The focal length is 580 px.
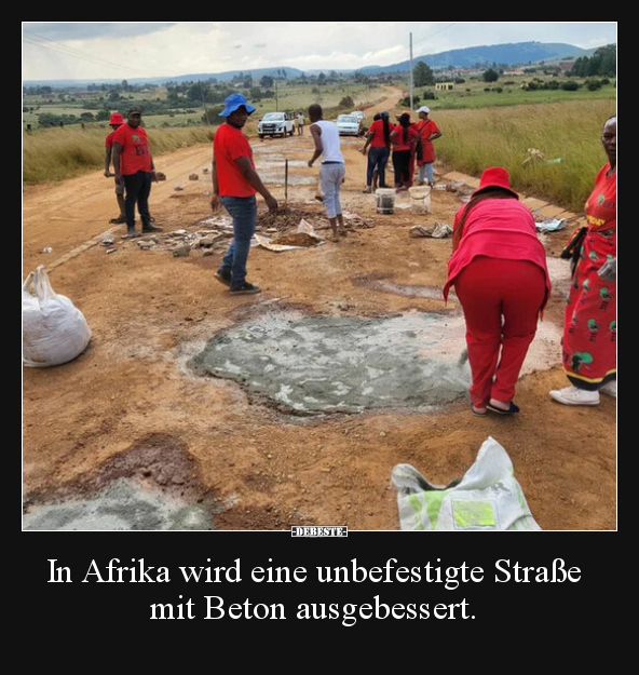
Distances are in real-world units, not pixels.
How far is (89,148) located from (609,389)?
16.9 metres

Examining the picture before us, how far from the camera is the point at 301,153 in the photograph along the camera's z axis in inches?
768

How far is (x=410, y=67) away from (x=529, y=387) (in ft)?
75.9

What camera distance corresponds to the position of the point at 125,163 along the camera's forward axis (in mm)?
7492

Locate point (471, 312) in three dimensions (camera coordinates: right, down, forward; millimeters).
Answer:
(812, -133, 3104)

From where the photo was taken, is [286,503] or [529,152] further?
[529,152]

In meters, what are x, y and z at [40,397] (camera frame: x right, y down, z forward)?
(-1.89, 0.41, 3.94)

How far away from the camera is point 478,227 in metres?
3.03

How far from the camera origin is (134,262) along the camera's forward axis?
7.02 metres

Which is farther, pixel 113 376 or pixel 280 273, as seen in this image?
pixel 280 273

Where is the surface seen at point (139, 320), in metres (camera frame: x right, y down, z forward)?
(-1.61, -0.15, 5.19)

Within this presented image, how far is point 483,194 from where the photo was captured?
3.26 m

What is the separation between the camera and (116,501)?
287 cm

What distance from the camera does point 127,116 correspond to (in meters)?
7.41

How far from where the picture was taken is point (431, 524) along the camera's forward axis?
8.06 feet

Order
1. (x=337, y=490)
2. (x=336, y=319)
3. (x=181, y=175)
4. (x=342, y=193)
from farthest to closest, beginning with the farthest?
(x=181, y=175) > (x=342, y=193) > (x=336, y=319) > (x=337, y=490)

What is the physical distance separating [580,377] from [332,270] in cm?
330

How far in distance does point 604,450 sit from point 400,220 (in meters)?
6.29

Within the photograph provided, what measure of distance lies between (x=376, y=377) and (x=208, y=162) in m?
15.8

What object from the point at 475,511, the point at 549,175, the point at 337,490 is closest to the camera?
the point at 475,511

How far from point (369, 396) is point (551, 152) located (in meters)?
9.16

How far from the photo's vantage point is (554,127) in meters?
13.5

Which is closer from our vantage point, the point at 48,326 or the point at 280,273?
the point at 48,326
